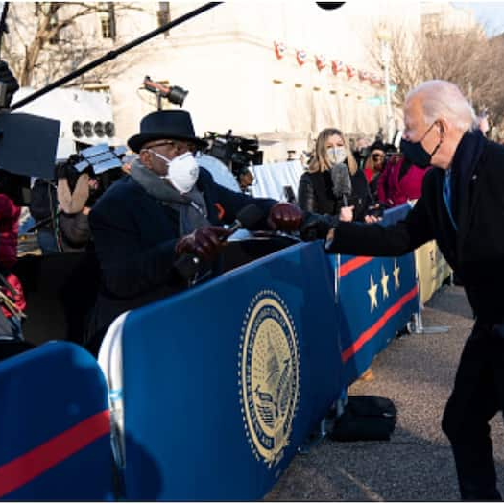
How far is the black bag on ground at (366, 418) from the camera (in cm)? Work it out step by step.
Edge pixels: (333, 419), (397, 419)
Actual size ~ 37.0 cm
Size in the image = 397 - 333 = 64 px
Focal length ~ 950 px
Depth = focal length * actual size / size in the image = 950 * 37.0 / 64 = 549.2 cm
